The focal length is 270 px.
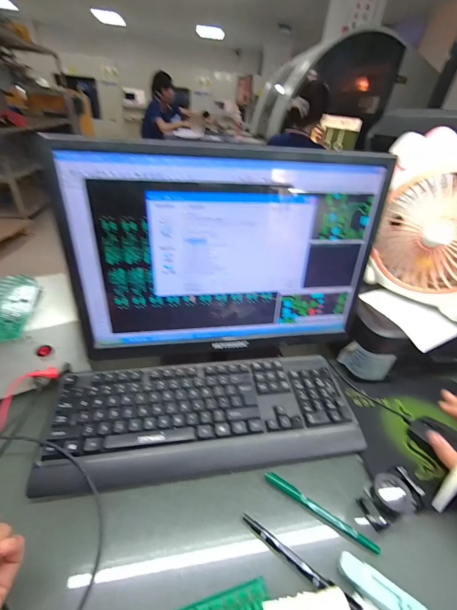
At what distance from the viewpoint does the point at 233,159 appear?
0.336m

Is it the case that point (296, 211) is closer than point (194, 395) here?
Yes

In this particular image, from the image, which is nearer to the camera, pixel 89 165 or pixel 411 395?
pixel 89 165

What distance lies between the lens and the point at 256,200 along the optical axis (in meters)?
0.357

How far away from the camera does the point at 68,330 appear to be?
0.399 metres

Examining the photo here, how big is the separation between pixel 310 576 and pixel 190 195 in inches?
17.22

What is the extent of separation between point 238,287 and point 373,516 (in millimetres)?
333

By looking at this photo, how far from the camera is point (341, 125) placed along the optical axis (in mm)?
2108

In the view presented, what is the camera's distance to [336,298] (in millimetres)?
455

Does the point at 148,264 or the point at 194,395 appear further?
the point at 194,395

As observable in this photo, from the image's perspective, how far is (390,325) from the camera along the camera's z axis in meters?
0.453

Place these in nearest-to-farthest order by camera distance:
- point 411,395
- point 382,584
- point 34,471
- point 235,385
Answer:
point 382,584
point 34,471
point 235,385
point 411,395

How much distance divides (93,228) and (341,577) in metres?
0.477

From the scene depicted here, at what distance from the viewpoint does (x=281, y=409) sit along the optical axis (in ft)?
1.322

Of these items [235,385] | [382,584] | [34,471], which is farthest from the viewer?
[235,385]

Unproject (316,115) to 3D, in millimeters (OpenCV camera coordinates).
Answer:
(501, -1081, 1559)

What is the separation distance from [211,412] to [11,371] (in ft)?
0.984

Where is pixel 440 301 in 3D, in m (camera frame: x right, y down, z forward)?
(0.363, -0.007, 0.467)

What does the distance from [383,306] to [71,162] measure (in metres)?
0.546

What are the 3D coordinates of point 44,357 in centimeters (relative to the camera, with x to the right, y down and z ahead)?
(-27.9, 7.9, 41.2)

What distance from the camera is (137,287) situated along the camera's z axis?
382mm

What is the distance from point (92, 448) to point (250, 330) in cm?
27.1

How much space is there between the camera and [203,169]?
335mm
